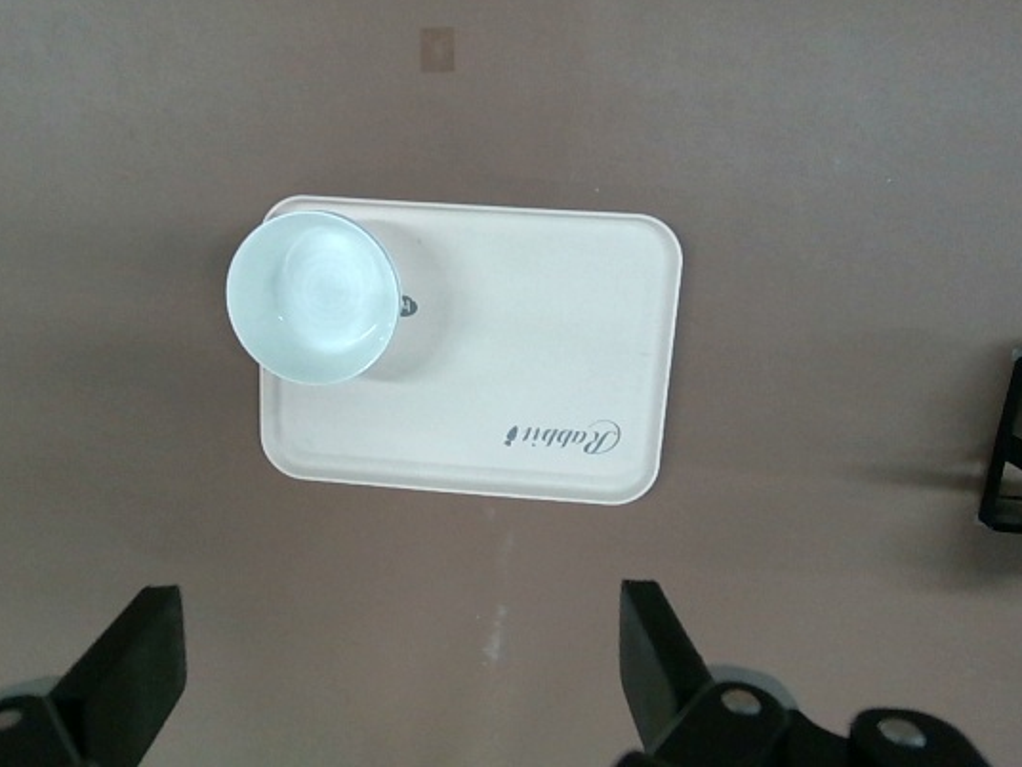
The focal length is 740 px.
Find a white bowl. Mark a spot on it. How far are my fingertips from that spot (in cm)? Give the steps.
Where the fingertips would meet: at (405, 597), depth ≈ 16.4 cm
White bowl: at (313, 281), depth ≈ 53.8 cm
Forward = object depth − fingertip depth = 53.8 − 16.4 = 37.4 cm
Right of the fingertips ≈ -9.0 cm
Down from the fingertips ≈ -8.8 cm
Total distance = √(forward² + right² + down²) = √(37.4² + (-9.0)² + (-8.8)²) = 39.5 cm
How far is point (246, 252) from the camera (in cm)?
51.1
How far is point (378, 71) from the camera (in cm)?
52.6
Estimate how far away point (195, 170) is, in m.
0.552
